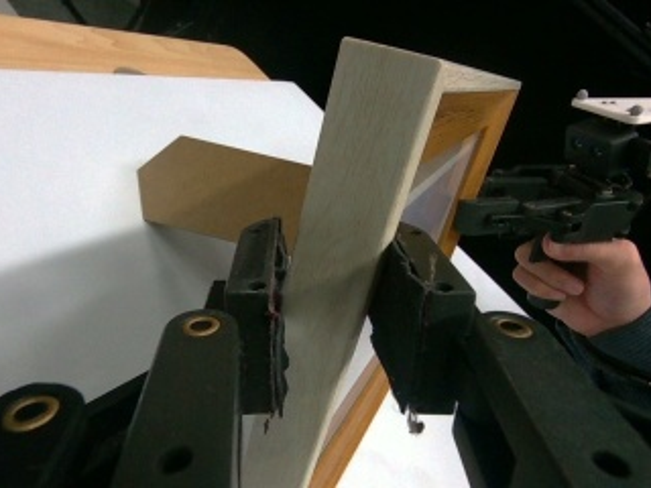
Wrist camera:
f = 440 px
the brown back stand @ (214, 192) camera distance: 257 millimetres
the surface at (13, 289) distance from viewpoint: 190 millimetres
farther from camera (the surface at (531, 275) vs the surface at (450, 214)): The surface at (531, 275)
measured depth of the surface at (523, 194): 338 millimetres
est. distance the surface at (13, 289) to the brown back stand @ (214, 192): 115 millimetres
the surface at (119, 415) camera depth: 61 millimetres
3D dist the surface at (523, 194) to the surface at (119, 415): 333 millimetres
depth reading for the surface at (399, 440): 285 millimetres
